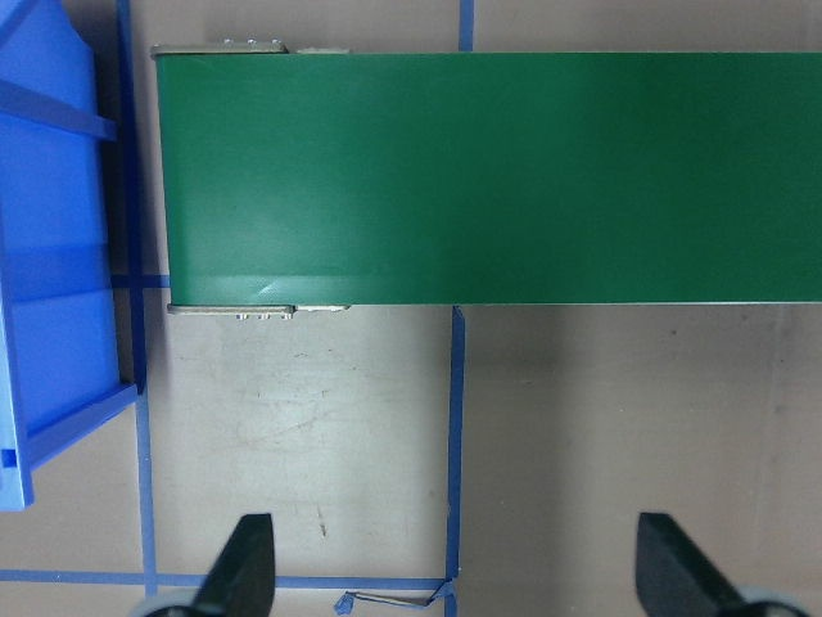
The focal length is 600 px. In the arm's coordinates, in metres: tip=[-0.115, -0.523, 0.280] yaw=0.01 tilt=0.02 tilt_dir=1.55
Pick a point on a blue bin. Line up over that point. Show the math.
Blue bin: at (61, 388)
Where the gripper would land: (433, 352)
Offset right in the image: about -0.234 m
Offset up in the image: about -0.005 m
Image right, in the arm's axes = (cos(yaw), sin(yaw)) = (cos(0.01), sin(0.01)) = (1.000, 0.010)
Image up, in the arm's axes = (-sin(yaw), cos(yaw)) = (-0.010, 1.000)
Move = offset right * image right + offset up * image up = -0.234 * (1.000, 0.010) + (-0.005) * (-0.010, 1.000) = (-0.234, -0.007) m
Goal = tip + move = (-0.115, -0.523) + (-0.234, -0.007) = (-0.349, -0.530) m
Length of the move = sqrt((-0.234)^2 + (-0.007)^2) = 0.234 m
Lined up before moving (within 0.02 m)? 0.234 >= 0.02, so no
